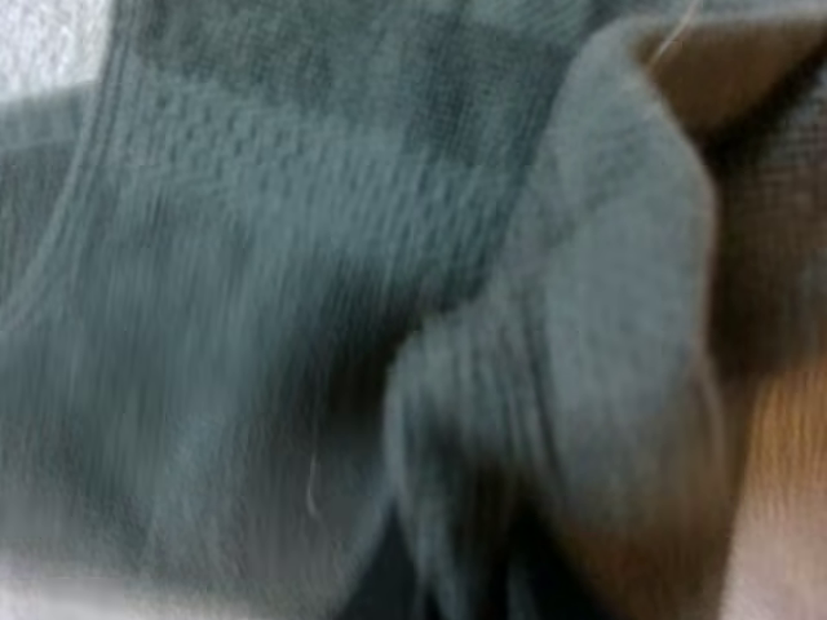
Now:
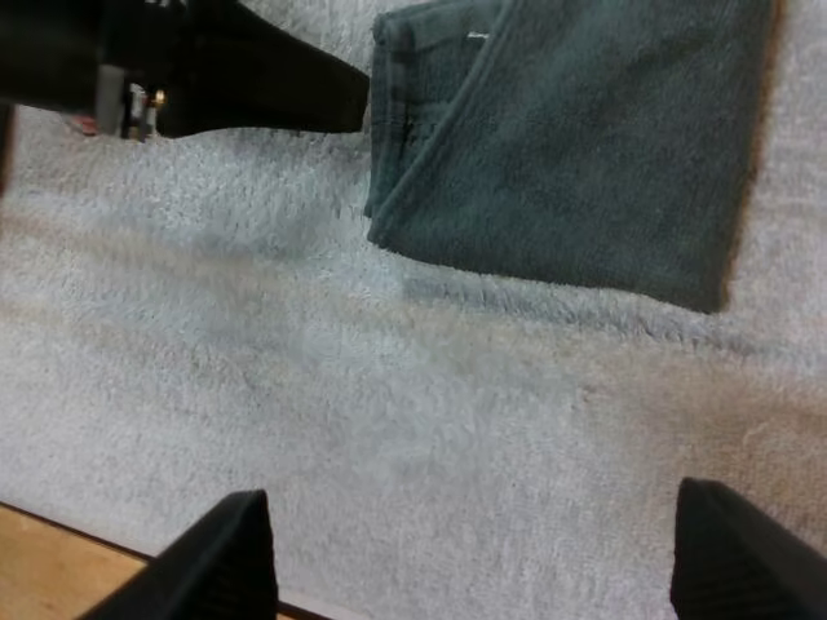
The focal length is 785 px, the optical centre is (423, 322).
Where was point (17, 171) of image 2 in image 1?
out of view
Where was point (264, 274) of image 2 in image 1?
out of view
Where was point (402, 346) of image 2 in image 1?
out of view
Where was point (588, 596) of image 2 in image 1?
out of view
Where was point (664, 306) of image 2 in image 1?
out of view
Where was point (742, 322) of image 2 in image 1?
out of view
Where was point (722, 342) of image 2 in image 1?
out of view
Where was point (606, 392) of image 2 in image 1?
out of view
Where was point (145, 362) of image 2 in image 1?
out of view
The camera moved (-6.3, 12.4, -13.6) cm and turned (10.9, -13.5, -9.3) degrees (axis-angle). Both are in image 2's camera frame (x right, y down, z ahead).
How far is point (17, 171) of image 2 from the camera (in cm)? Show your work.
Same point in image 1: out of view, so can't triangulate
Estimated depth: about 45.9 cm
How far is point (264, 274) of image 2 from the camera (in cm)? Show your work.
Same point in image 1: out of view, so can't triangulate
Estimated depth: about 38.6 cm
